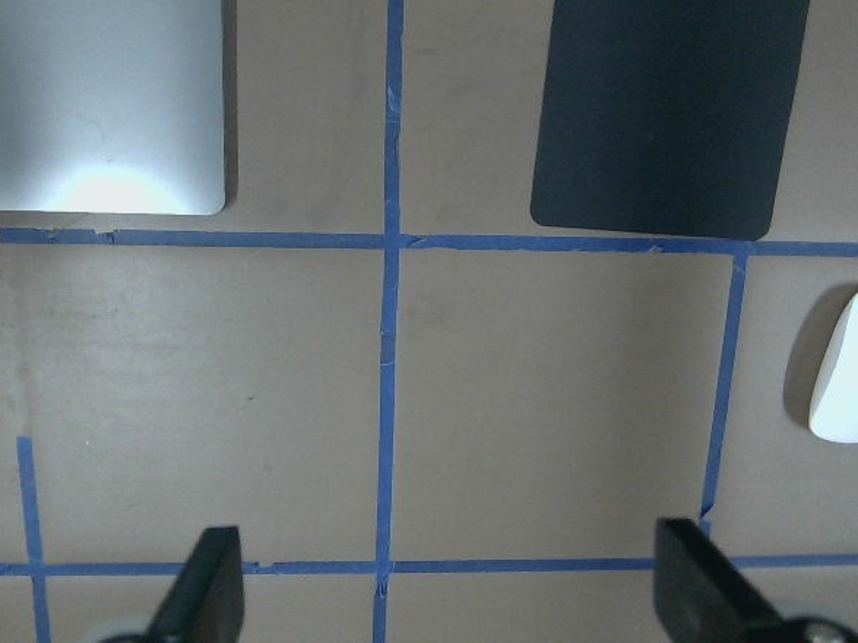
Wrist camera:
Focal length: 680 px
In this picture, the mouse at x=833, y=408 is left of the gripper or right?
right
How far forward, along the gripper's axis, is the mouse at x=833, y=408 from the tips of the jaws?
30.5 centimeters
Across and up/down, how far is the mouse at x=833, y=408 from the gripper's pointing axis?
right: 29.4 centimeters / down: 5.2 centimeters
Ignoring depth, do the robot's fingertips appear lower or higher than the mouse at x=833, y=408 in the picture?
lower
